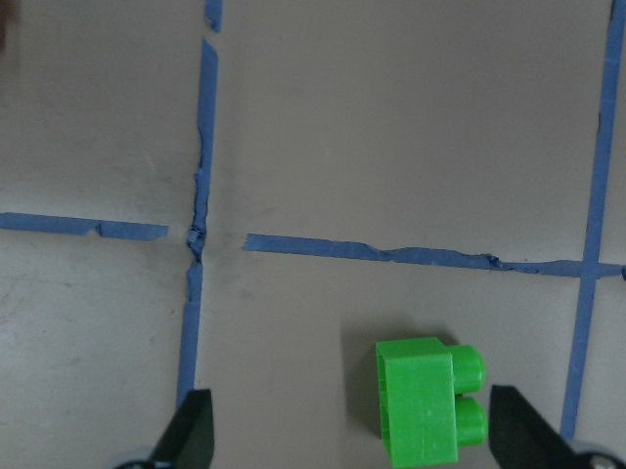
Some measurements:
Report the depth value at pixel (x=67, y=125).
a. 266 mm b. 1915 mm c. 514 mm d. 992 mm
a
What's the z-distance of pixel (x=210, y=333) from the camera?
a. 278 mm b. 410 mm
a
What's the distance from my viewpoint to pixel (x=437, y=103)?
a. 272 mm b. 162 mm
a
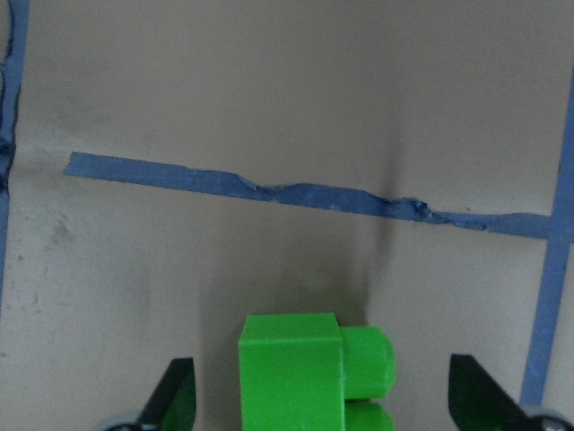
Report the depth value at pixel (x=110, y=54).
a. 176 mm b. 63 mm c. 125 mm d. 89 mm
a
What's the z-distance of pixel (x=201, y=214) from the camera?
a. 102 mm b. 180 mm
b
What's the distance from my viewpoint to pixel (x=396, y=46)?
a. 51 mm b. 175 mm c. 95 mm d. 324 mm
b
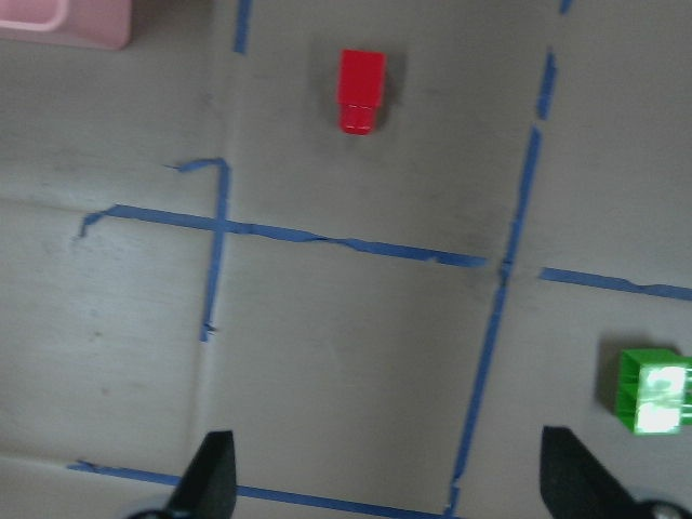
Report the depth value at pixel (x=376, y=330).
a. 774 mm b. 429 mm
b
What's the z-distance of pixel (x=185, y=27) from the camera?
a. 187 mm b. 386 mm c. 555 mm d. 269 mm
b
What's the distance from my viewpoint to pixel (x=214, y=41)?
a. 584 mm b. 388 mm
b
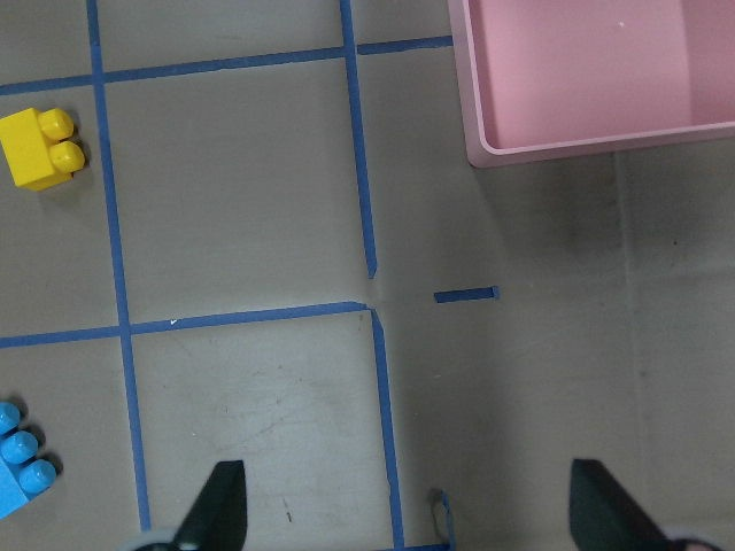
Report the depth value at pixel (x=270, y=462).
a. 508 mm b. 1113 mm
a
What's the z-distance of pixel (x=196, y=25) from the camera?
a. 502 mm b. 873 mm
a
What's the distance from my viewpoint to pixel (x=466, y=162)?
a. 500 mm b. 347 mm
a
